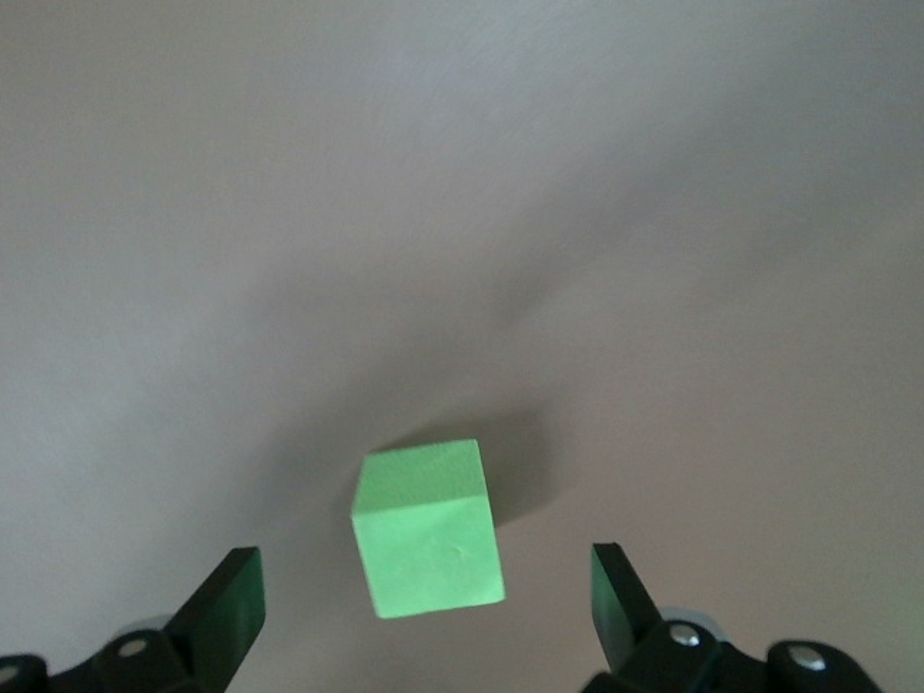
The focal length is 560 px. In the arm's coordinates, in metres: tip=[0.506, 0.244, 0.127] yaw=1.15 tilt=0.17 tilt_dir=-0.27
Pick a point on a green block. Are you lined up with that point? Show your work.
Green block: at (429, 527)
Going straight down, the gripper lands at: (435, 399)
Gap right in the image ≈ -0.003 m
Gap up in the image ≈ -0.029 m
Image right, in the arm's axes = (cos(yaw), sin(yaw)) = (cos(1.15), sin(1.15)) = (0.408, 0.913)
Image up, in the arm's axes = (-sin(yaw), cos(yaw)) = (-0.913, 0.408)
Move = gap right · image right + gap up · image up = -0.003 · (0.408, 0.913) + (-0.029) · (-0.913, 0.408) = (0.025, -0.015) m
Target = tip + move = (0.506, 0.244) + (0.025, -0.015) = (0.531, 0.229) m
Distance to move = √(0.025² + (-0.015)²) = 0.029 m
Lined up (within 0.02 m)? 0.029 ≥ 0.02, so no
